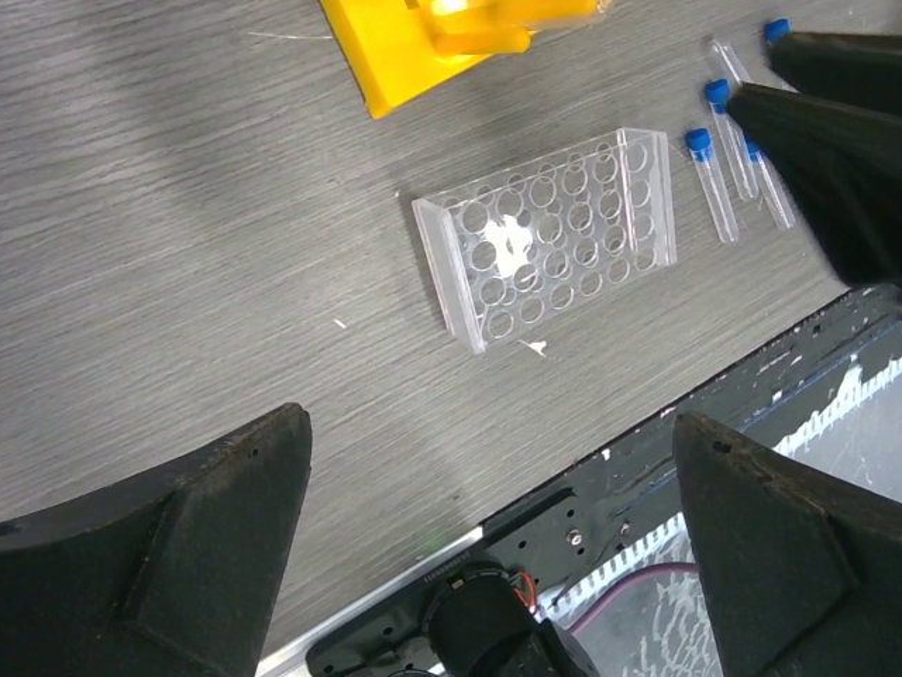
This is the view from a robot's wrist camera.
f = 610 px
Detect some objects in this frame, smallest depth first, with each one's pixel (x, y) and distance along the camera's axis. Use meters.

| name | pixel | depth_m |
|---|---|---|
| yellow plastic object | [396, 51] | 0.257 |
| blue-capped test tube | [699, 143] | 0.366 |

